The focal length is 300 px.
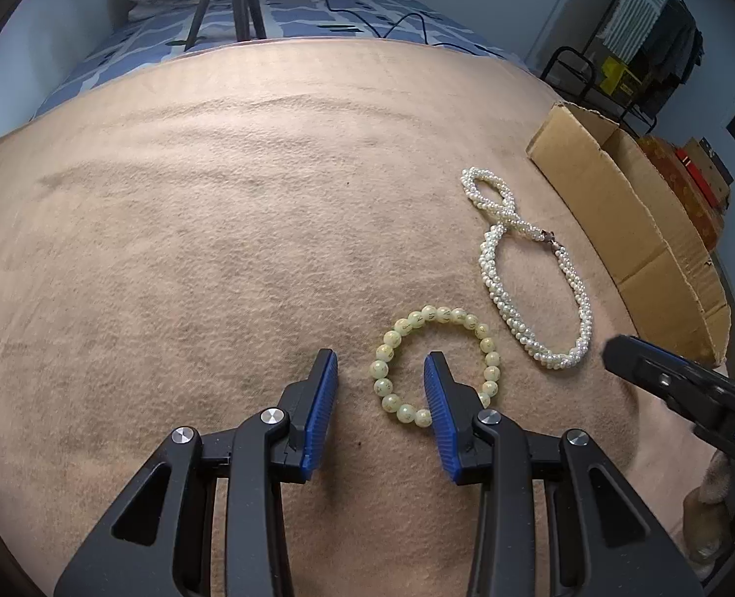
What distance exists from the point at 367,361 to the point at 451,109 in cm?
24.6

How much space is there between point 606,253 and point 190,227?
11.23 inches

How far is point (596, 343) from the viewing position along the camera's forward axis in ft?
0.513

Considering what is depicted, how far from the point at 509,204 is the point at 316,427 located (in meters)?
0.187

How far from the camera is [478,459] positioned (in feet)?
0.212

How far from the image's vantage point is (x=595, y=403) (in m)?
0.138

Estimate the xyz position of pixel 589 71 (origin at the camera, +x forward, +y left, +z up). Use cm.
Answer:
(98.1, -123.7, 125.3)

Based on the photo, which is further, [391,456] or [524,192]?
[524,192]

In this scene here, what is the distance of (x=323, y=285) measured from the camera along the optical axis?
0.140 metres

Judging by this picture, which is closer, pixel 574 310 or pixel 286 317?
pixel 286 317

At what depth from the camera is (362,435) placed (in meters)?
0.115

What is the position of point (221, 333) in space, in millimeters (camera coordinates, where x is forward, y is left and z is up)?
(121, 63, -16)

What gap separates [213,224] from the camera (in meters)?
0.142

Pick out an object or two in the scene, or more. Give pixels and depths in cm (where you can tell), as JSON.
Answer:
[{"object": "blue patterned bedspread", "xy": [327, 15]}, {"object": "tan blanket", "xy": [205, 246], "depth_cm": 13.6}, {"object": "pale yellow-green bead bracelet", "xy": [429, 317]}]

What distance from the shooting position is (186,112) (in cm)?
17.6

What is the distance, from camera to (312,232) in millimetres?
151

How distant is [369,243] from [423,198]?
0.051 m
